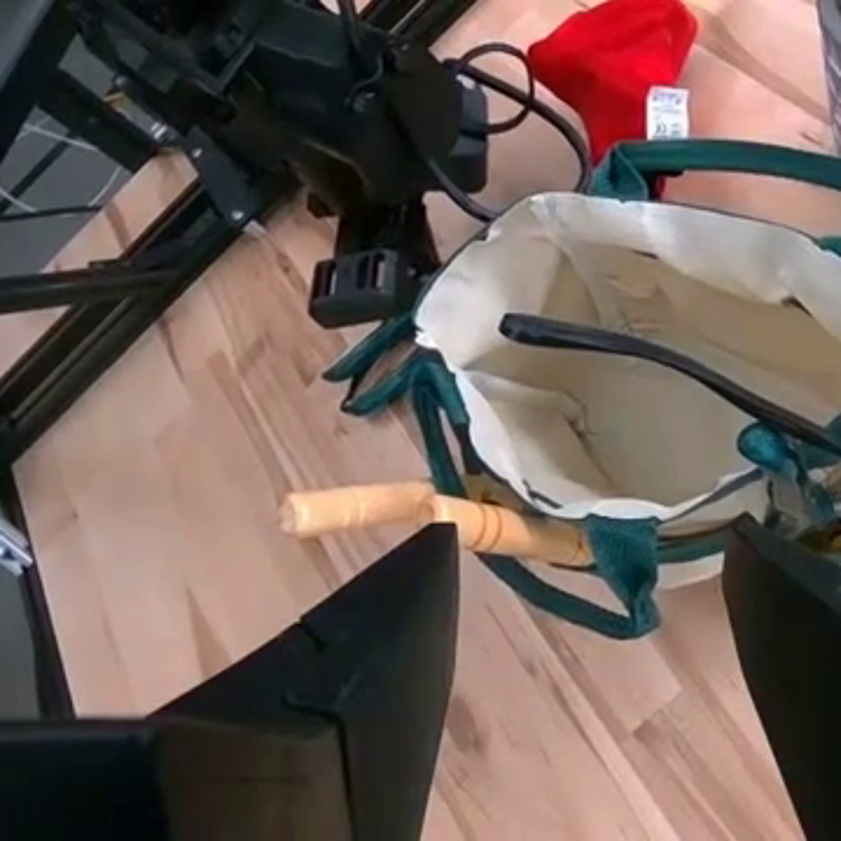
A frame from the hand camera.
**Looking at this frame, how far are the fingertips from the red glove at [615, 54], in millimeters?**
404 millimeters.

**In gripper-forward terms, how far away is the small white tag at [666, 96] from the tips, in millimeters?**
352 millimeters.

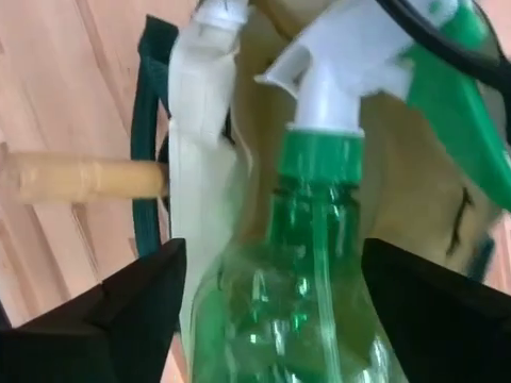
**Looking at this frame, how far are the fingertips from the wooden handle at [46, 176], in millimeters?**
78 millimeters.

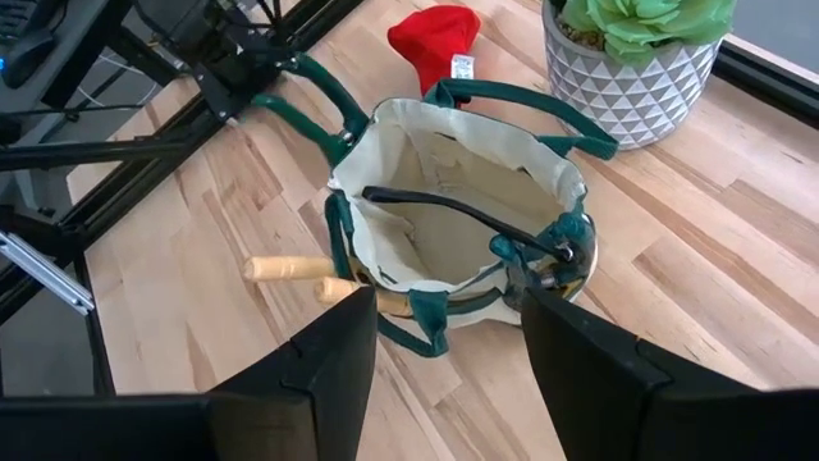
**Looking at this frame, how far are the fingertips from the wooden handle at [397, 306], in millimeters?**
162 millimeters.

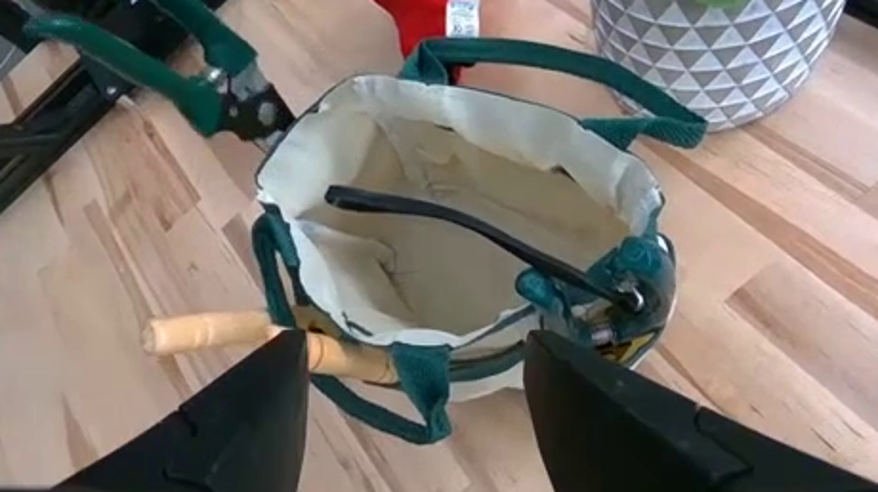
**Looking at this frame, how far are the fingertips from the small white tag at [460, 4], in millimeters?**
362 millimeters.

